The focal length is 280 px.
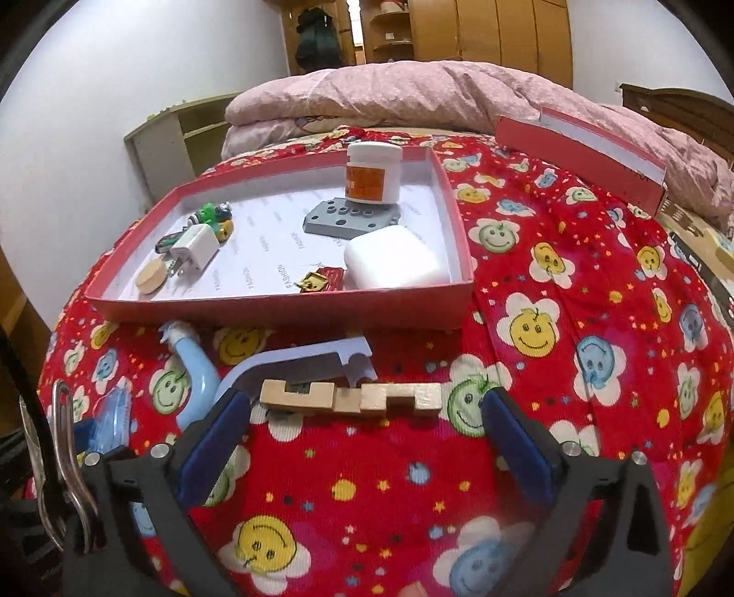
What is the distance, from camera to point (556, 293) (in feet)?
0.451

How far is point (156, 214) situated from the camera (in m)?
0.223

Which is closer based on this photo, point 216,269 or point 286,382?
point 286,382

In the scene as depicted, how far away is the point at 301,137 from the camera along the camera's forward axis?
636 millimetres

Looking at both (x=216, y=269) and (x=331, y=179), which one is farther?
(x=331, y=179)

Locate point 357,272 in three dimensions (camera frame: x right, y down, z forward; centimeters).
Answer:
(-0.5, -1.8, 14.0)

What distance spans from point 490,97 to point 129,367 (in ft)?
2.606

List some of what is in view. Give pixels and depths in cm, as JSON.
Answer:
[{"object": "notched wooden block", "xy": [351, 397], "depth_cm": 11.2}, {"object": "grey studded plate", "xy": [351, 217], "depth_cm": 18.9}, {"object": "white case", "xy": [395, 264], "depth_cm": 13.3}, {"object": "orange label", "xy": [373, 179], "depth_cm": 17.8}, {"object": "lavender curved bracket", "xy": [298, 363], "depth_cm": 11.6}]

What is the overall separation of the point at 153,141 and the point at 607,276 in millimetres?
1619

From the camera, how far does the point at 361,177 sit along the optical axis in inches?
7.05

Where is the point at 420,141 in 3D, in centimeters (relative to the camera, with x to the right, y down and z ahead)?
(8.4, -27.0, 39.5)

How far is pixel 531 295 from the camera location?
140 mm

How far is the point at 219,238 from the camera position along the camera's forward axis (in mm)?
198

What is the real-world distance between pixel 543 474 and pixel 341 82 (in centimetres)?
86.9

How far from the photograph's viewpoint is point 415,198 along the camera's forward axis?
0.699ft

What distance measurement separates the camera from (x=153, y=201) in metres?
1.136

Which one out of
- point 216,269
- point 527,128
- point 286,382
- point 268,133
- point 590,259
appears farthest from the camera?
point 268,133

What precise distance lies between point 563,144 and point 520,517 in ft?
1.340
